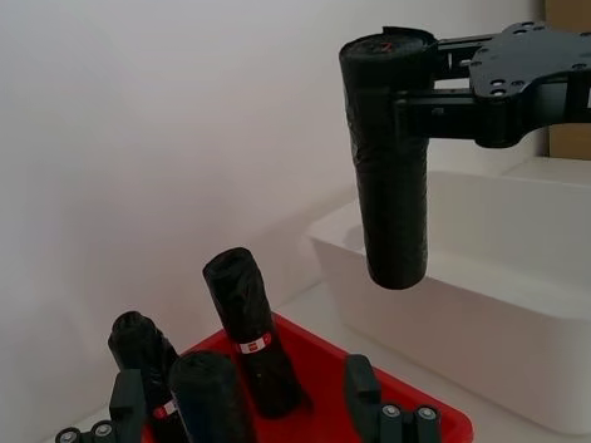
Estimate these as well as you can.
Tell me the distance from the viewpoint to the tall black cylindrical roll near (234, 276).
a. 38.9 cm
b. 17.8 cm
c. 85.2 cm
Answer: a
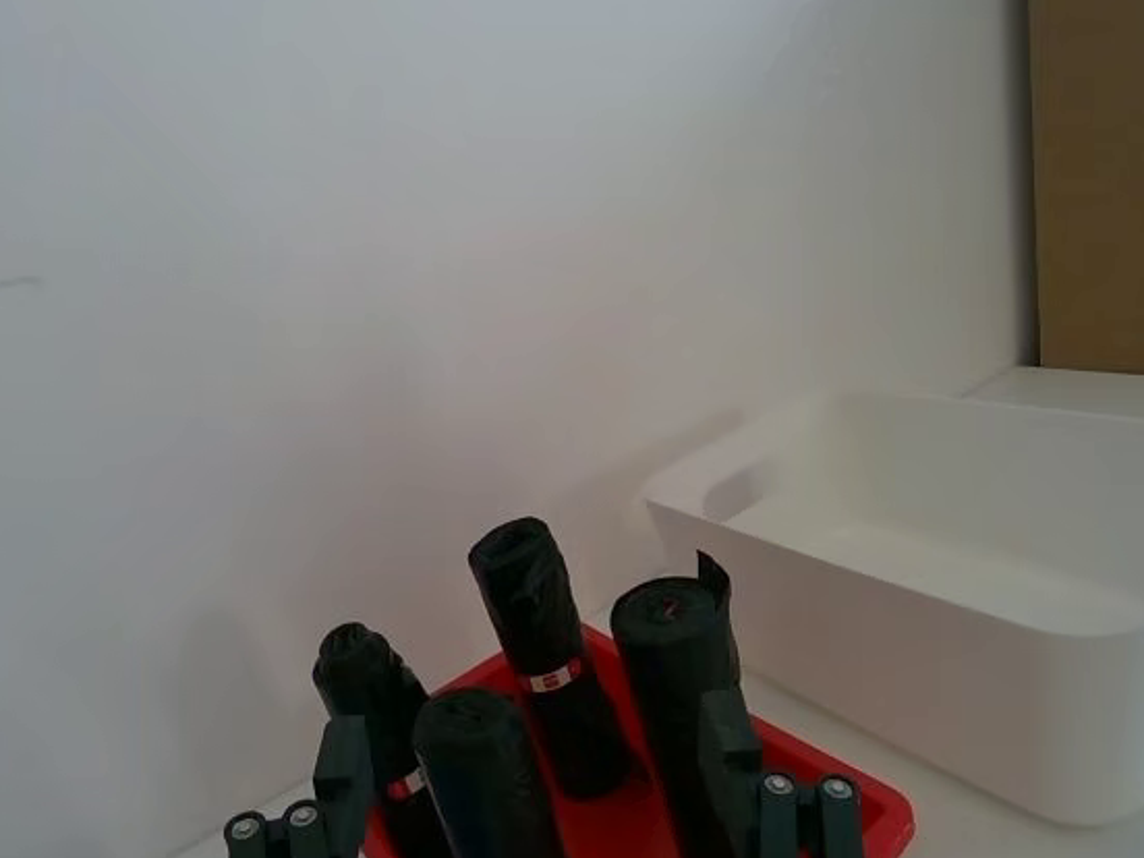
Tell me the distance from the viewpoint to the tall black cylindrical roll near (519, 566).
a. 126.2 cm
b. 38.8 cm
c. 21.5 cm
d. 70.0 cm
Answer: b
